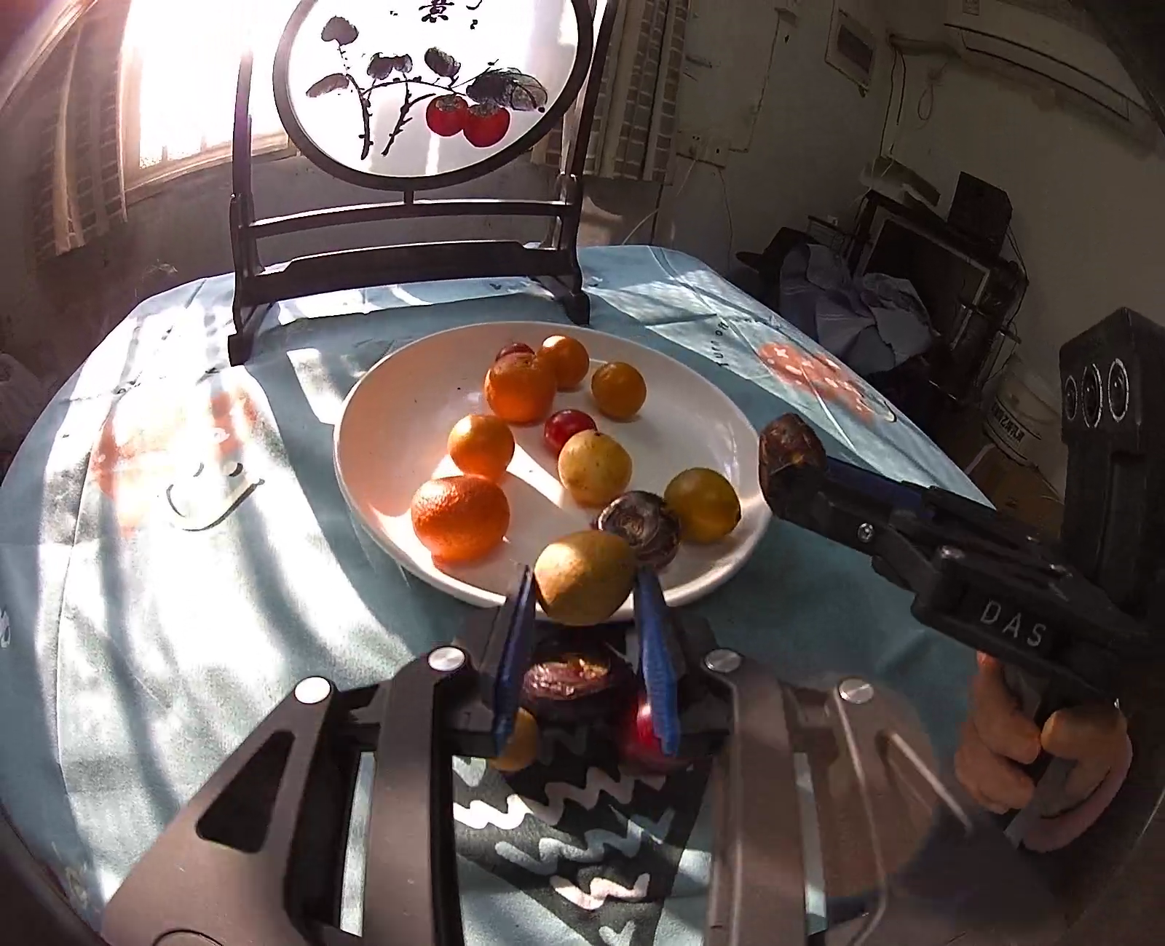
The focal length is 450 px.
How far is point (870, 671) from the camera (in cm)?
18.7
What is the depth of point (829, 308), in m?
0.949
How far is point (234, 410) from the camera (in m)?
0.252
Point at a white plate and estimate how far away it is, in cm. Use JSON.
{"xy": [379, 444], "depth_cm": 24.0}
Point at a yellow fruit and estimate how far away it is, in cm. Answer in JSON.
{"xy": [583, 579], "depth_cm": 11.3}
